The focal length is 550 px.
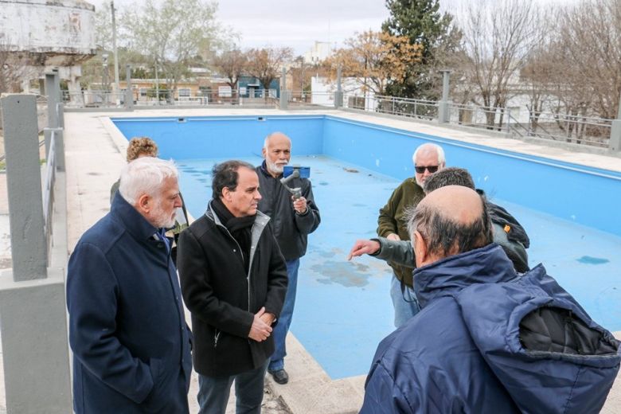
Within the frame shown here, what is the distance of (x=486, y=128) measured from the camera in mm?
16094

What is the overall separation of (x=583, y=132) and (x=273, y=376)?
1445 cm

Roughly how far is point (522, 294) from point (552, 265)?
263 inches

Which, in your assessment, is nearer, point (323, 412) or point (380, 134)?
point (323, 412)

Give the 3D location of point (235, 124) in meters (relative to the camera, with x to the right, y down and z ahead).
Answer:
(-2.37, -2.59, 17.42)

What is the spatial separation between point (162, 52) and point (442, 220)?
1602 inches

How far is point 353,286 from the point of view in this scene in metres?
6.49

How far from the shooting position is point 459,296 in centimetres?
124

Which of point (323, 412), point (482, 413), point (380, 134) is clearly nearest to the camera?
point (482, 413)

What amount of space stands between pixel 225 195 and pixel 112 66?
43675 millimetres

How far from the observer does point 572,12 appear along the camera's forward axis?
17.3 meters

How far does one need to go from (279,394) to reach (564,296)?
205cm

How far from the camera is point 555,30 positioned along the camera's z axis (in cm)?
1864

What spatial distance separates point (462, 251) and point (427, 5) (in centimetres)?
2579

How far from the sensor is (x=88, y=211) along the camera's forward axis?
6.11 meters

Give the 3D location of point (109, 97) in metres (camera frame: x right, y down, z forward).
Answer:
(-10.74, -5.85, 29.56)

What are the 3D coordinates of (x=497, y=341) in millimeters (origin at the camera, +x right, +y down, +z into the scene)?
(373, 269, 1104)

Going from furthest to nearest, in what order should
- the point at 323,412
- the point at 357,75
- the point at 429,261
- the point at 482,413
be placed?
the point at 357,75
the point at 323,412
the point at 429,261
the point at 482,413

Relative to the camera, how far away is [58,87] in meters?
12.0

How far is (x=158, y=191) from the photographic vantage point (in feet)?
6.37

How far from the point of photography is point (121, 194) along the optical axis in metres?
1.92

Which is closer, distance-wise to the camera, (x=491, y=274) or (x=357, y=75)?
(x=491, y=274)

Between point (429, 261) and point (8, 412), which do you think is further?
point (8, 412)
